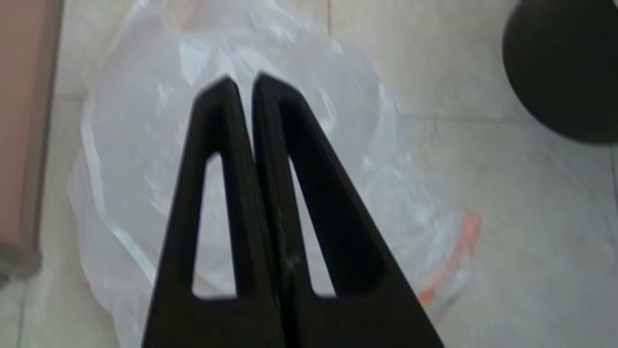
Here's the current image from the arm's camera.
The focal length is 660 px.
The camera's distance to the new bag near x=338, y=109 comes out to 26 in.
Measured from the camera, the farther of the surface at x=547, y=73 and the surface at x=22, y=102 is the surface at x=547, y=73.
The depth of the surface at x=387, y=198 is 26 in.
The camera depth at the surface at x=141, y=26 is 21 in.
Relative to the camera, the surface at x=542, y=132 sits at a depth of 31 in.
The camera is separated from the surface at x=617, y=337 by 30 in.
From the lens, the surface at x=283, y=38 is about 28 in away.
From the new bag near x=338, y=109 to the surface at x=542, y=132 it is 10 in.
